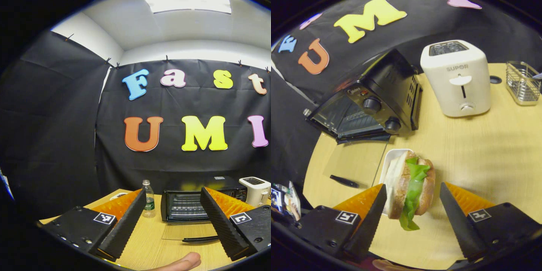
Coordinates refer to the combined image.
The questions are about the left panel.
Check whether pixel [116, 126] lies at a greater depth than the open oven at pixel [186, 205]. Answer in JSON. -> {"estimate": true}
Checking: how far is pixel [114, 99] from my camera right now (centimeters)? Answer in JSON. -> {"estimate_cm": 103.2}
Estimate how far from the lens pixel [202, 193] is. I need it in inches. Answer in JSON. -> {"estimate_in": 4.5}
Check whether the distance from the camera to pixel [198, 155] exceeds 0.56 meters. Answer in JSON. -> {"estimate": true}
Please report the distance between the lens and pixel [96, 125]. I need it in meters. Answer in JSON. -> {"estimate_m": 1.009}
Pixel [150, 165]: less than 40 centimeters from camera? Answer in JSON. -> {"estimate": false}
